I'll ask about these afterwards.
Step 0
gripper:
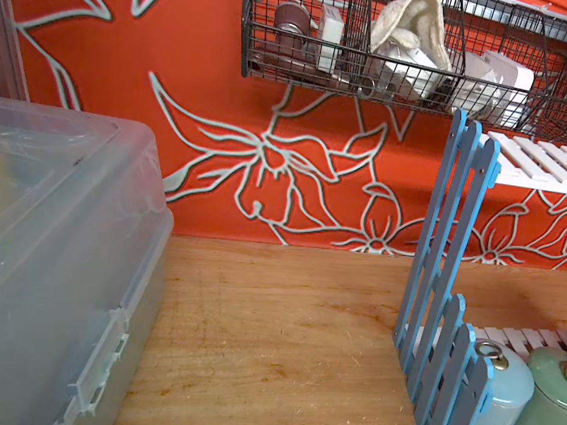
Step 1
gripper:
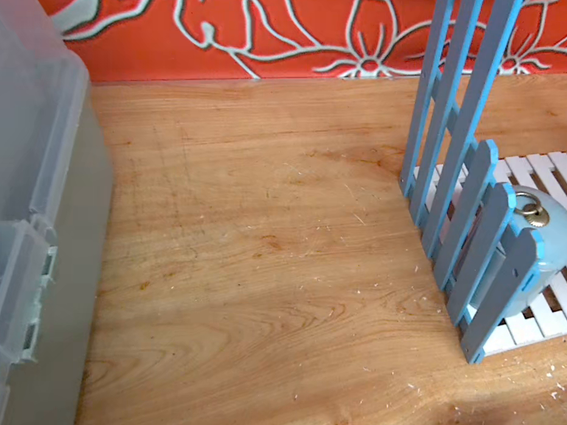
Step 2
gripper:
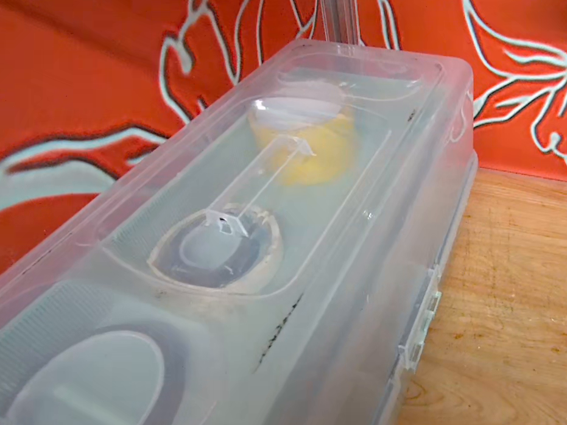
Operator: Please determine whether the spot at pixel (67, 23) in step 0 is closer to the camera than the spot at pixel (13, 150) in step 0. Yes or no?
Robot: No.
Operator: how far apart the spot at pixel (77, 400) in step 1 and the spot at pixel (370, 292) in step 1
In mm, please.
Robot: My estimate is 235 mm.
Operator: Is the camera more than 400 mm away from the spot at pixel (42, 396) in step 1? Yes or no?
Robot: No.
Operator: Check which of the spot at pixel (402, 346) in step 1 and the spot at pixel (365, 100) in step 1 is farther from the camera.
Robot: I think the spot at pixel (365, 100) in step 1.
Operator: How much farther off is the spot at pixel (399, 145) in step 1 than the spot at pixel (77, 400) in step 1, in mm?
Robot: The spot at pixel (399, 145) in step 1 is farther by 160 mm.
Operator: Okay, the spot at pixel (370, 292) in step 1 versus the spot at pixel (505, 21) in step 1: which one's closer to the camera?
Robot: The spot at pixel (505, 21) in step 1, I think.
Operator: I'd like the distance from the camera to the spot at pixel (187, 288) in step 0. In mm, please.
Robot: The depth is 577 mm.
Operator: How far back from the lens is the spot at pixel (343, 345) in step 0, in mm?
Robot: The camera is 507 mm from the spot at pixel (343, 345) in step 0.
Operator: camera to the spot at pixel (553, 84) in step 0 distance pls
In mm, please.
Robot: Looks like 564 mm.
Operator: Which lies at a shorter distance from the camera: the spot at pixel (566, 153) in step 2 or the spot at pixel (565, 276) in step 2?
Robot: the spot at pixel (565, 276) in step 2
